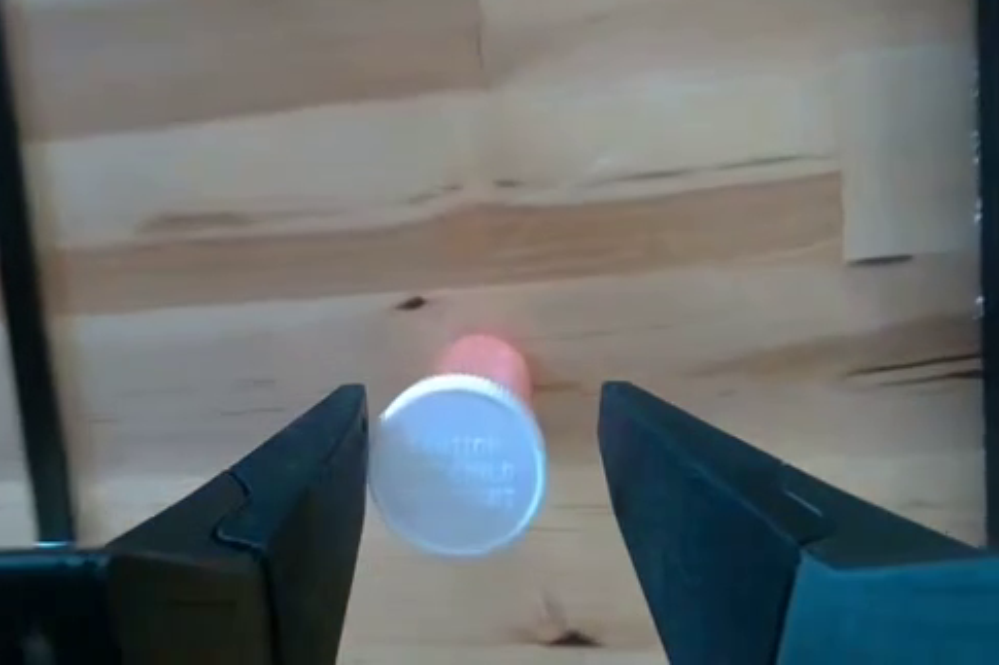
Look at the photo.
Relative to my fingertips, how far to the side is the white cap? Use a full sentence.
The lateral move that lines the hand up with the white cap is 0.7 centimeters left.
